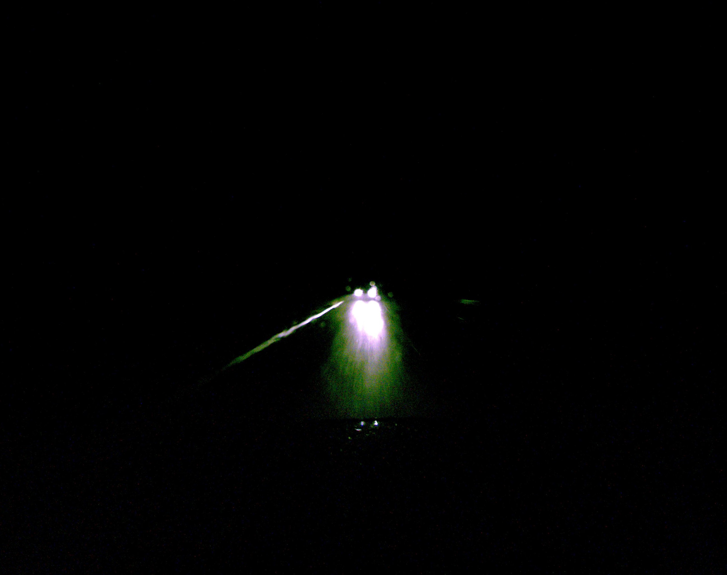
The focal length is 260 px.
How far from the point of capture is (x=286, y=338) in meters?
8.52

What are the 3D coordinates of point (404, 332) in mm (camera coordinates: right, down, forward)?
(1409, 1513, 9172)

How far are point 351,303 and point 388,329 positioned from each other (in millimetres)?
13667

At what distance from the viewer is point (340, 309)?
18454 mm

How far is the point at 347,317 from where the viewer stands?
13.7m

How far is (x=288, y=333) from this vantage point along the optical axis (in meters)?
9.03

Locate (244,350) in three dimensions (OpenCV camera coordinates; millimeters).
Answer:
(-3005, 1508, 6372)

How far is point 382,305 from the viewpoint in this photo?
20.1 m

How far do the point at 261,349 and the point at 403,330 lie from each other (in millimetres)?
5023

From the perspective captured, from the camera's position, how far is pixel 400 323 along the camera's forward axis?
11.4 meters

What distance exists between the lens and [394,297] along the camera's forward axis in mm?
30612

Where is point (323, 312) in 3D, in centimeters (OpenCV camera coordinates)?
(-252, 134, 1543)

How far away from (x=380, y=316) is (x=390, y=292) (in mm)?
27574

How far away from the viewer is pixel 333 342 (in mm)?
7785

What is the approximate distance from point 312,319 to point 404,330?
506 centimetres

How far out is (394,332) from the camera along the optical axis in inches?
363
